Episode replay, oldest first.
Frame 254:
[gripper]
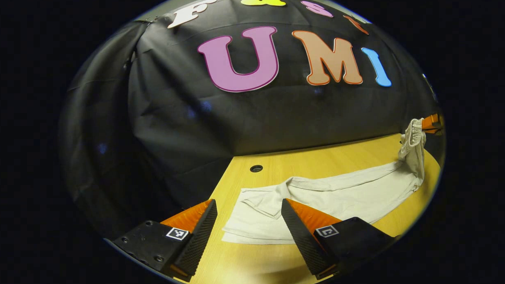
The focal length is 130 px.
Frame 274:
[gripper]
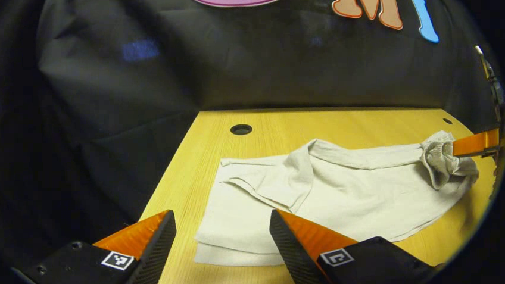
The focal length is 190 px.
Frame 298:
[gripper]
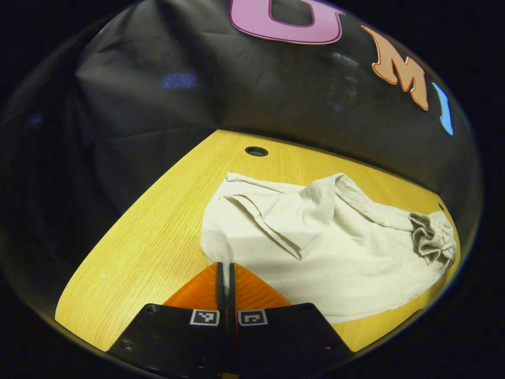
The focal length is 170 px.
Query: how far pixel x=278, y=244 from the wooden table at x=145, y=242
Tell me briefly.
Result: roughly 15.1 cm
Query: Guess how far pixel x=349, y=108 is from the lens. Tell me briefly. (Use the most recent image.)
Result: It's roughly 35.0 cm from the lens.
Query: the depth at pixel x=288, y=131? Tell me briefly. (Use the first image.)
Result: Estimated at 54.8 cm.
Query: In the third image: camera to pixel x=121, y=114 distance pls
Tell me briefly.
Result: Pixel x=121, y=114 sits about 32.0 cm away.
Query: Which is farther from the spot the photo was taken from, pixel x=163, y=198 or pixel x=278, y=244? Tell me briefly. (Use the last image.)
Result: Pixel x=163, y=198, I'd say.
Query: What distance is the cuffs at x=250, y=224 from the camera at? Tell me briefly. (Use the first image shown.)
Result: Close to 26.2 cm.
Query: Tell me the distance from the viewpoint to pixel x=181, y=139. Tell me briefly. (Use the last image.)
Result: Close to 44.6 cm.
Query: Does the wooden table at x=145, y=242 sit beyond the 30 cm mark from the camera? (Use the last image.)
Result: No
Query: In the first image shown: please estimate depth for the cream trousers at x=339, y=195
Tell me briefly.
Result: Close to 26.9 cm.
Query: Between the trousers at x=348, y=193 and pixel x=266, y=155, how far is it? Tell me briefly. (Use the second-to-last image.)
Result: Roughly 18.4 cm.
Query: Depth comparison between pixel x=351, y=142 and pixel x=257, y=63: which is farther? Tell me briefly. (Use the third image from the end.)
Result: Pixel x=351, y=142, I'd say.
